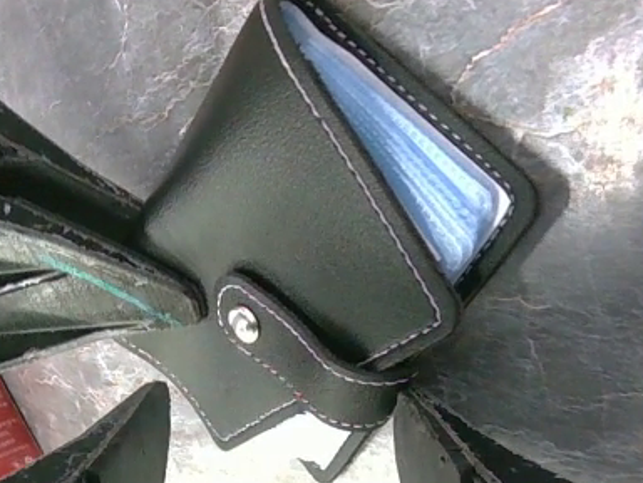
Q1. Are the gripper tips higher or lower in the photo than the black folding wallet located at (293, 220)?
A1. Lower.

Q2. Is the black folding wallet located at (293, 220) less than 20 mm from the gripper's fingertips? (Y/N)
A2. N.

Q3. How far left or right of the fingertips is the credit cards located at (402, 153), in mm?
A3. Right by 23 mm.

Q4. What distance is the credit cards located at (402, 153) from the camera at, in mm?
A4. 119 mm.

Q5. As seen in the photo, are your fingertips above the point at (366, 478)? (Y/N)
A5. Y.

